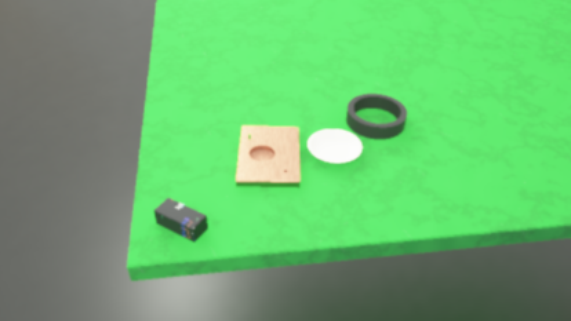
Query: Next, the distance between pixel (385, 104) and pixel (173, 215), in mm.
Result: 406 millimetres
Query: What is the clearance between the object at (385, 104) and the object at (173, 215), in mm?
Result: 292 millimetres
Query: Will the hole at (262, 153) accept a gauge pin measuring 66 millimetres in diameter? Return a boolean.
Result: false
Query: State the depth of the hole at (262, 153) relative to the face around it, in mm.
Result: 8 millimetres
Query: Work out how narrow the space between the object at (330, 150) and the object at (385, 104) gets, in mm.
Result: 22 millimetres
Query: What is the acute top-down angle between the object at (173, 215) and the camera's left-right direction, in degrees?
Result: 31°
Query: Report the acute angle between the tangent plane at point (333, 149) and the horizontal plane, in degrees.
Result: 0°
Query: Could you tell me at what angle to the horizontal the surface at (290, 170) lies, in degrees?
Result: 0°
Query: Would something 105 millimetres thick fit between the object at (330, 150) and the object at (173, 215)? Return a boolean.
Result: true
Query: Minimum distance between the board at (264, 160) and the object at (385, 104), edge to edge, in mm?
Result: 81 millimetres
